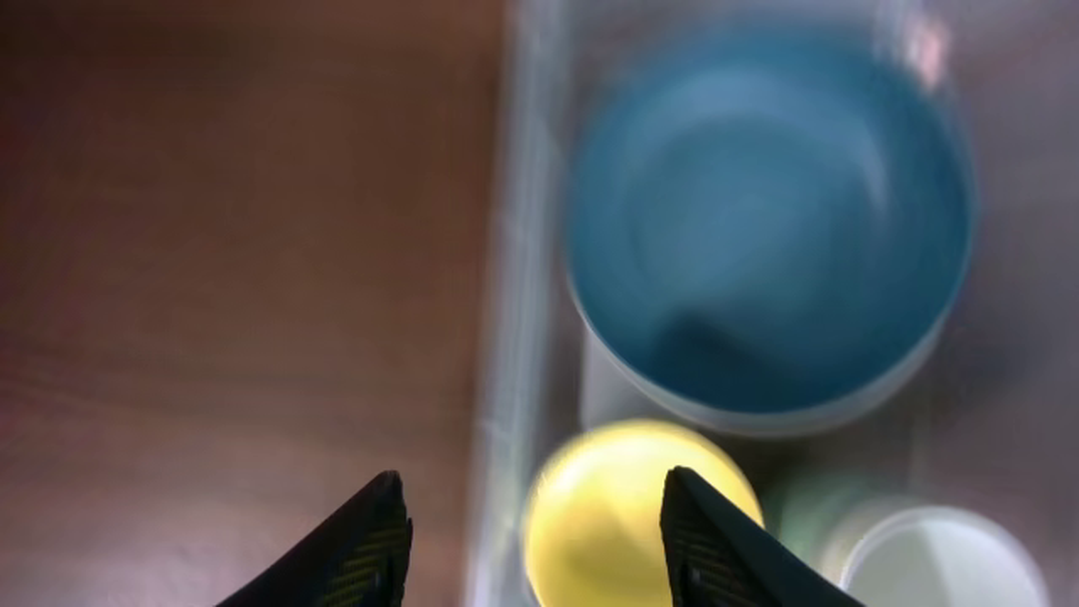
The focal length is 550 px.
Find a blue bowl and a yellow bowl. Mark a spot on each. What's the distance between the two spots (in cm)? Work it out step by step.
Blue bowl: at (769, 218), depth ≈ 32.7 cm
Yellow bowl: at (594, 540), depth ≈ 29.8 cm
Offset in the image plane ≈ 21.0 cm
Depth offset = 32.7 - 29.8 = 2.9 cm
Straight-line distance = sqrt(offset in the image plane^2 + depth offset^2) = sqrt(21.0^2 + 2.9^2) = 21.2 cm
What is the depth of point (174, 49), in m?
0.382
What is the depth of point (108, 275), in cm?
37.3
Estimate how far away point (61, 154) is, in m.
0.380
